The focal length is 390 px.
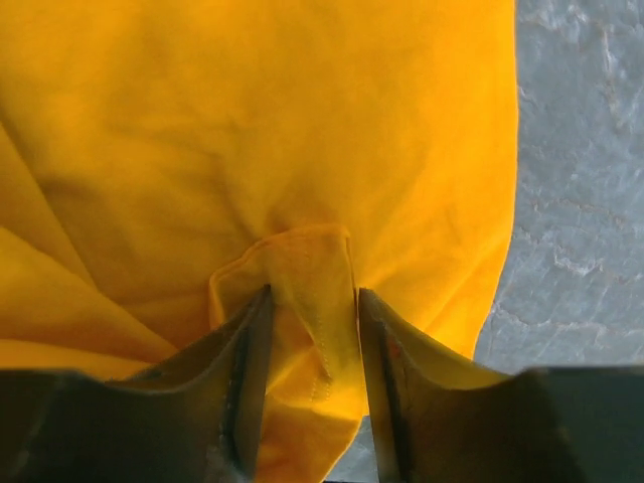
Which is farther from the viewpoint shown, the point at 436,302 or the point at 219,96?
the point at 436,302

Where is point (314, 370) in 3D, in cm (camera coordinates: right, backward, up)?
(-0.2, -14.4, -4.7)

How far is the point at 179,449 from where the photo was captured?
56 mm

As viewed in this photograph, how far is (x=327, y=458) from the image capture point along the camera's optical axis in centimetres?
16.2

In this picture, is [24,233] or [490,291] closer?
[24,233]

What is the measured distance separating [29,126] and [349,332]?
11.5 centimetres

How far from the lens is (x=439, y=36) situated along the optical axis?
0.413ft

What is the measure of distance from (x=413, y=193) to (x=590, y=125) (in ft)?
0.300

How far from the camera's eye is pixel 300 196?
0.446 ft

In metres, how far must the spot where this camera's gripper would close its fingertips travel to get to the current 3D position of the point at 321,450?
0.067

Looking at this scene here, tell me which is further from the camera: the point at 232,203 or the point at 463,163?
the point at 463,163

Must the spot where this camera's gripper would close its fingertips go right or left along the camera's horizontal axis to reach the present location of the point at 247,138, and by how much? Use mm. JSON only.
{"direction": "left", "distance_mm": 21}

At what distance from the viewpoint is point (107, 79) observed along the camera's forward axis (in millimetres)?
104

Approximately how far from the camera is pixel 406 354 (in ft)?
0.275

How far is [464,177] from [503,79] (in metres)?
0.037

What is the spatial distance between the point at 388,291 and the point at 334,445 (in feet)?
0.221

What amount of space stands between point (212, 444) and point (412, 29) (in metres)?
0.124

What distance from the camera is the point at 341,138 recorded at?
5.19 inches

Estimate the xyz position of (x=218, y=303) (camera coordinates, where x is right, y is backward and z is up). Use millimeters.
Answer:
(-35, -137, -21)

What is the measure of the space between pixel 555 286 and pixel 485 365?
0.197ft

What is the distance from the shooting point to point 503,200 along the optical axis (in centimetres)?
16.5

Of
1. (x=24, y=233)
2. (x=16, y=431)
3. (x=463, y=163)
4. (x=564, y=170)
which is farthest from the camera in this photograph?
(x=564, y=170)

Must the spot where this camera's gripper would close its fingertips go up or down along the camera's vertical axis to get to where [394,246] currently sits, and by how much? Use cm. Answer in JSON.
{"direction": "up", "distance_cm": 1.9}

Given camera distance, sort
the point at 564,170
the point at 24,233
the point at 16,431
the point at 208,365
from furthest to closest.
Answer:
the point at 564,170 → the point at 24,233 → the point at 208,365 → the point at 16,431

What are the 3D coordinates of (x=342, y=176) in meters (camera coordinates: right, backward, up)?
(0.008, -0.137, 0.023)

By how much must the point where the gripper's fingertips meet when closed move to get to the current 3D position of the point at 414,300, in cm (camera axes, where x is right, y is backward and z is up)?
(4.1, -1.6, -0.4)

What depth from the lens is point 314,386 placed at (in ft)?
0.477
